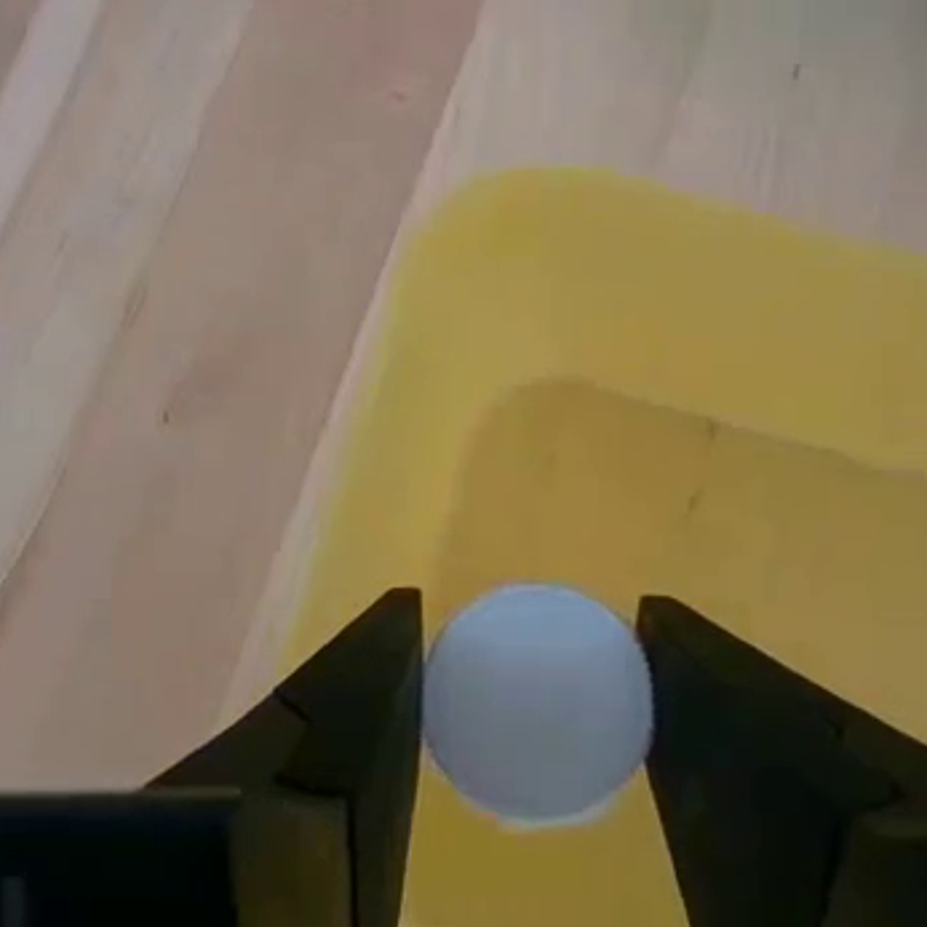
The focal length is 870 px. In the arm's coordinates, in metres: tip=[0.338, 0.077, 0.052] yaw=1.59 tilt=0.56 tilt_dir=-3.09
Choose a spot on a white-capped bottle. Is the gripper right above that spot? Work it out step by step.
White-capped bottle: at (532, 701)
Where the gripper would land: (541, 642)
Gap right in the image ~ -0.002 m
Gap up in the image ~ -0.007 m
Image right, in the arm's axes = (cos(yaw), sin(yaw)) = (cos(1.59), sin(1.59)) = (-0.019, 1.000)
Image up, in the arm's axes = (-sin(yaw), cos(yaw)) = (-1.000, -0.019)
Move = gap right * image right + gap up * image up = -0.002 * (-0.019, 1.000) + (-0.007) * (-1.000, -0.019) = (0.007, -0.002) m
Goal = tip + move = (0.338, 0.077) + (0.007, -0.002) = (0.345, 0.075) m
Length of the move = sqrt(0.007**2 + (-0.002)**2) = 0.007 m
Lined up (within 0.02 m)? 0.007 < 0.02, so yes
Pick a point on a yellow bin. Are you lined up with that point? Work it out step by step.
Yellow bin: at (856, 321)
Where the gripper would land: (541, 642)
Gap right in the image ~ 0.070 m
Gap up in the image ~ 0.067 m
Image right, in the arm's axes = (cos(yaw), sin(yaw)) = (cos(1.59), sin(1.59)) = (-0.019, 1.000)
Image up, in the arm's axes = (-sin(yaw), cos(yaw)) = (-1.000, -0.019)
Move = gap right * image right + gap up * image up = 0.070 * (-0.019, 1.000) + 0.067 * (-1.000, -0.019) = (-0.068, 0.069) m
Goal = tip + move = (0.338, 0.077) + (-0.068, 0.069) = (0.270, 0.146) m
Length of the move = sqrt((-0.068)**2 + 0.069**2) = 0.097 m
Lined up (within 0.02 m)? 0.097 >= 0.02, so no
